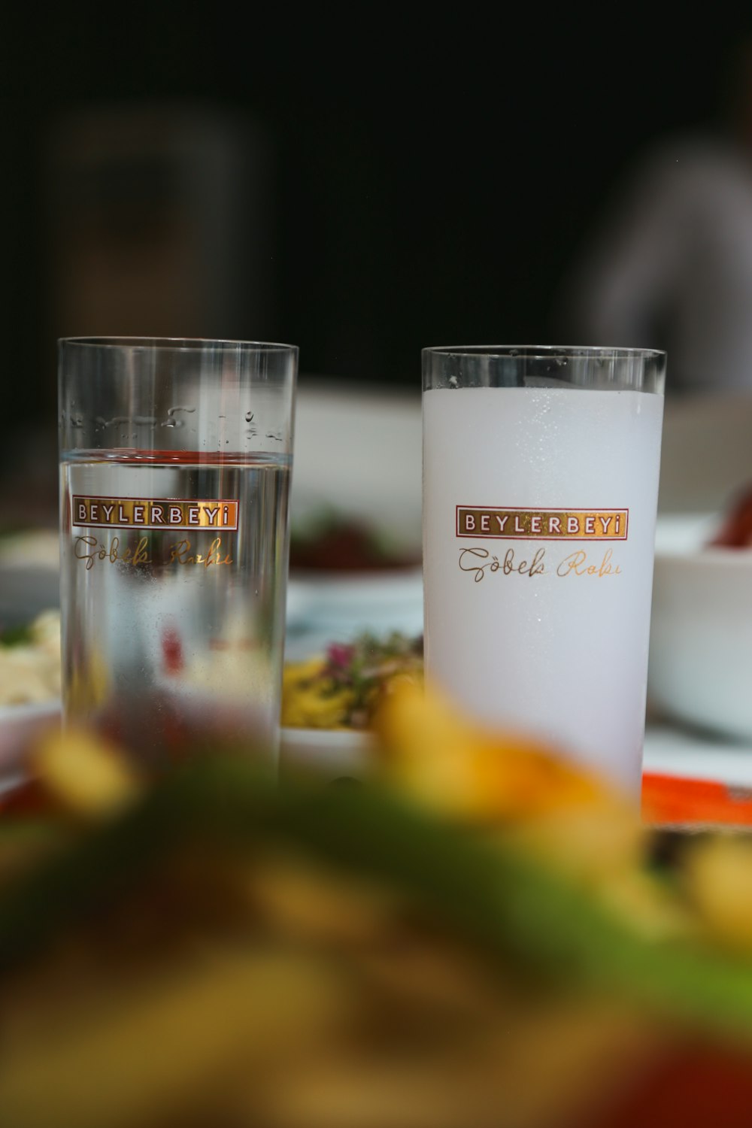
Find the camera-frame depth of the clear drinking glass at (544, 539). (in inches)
21.3 inches
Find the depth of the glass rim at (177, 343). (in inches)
20.8 inches
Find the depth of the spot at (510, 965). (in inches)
11.5 inches
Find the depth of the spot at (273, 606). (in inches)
21.6 inches
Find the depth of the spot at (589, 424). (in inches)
21.4 inches
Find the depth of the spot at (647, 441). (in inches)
21.9 inches
